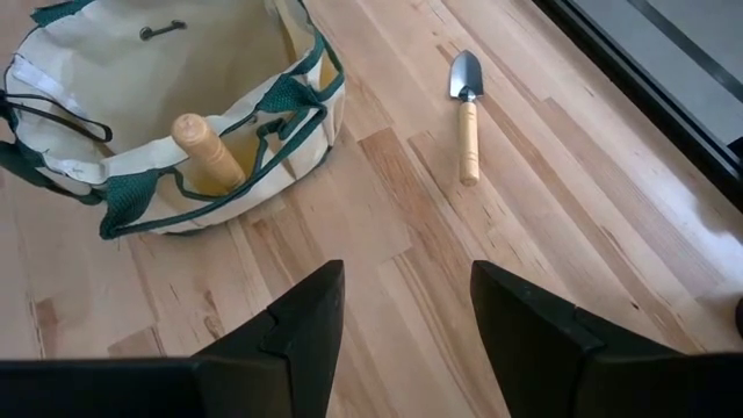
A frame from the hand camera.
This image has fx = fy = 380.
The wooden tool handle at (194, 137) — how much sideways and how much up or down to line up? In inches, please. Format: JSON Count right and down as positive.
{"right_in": -3.7, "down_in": -1.0}
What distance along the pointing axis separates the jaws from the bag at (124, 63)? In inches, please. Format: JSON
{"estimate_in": 7.8}
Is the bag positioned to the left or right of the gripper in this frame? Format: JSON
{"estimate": "left"}
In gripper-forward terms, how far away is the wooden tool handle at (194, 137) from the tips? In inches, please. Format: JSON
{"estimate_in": 2.9}
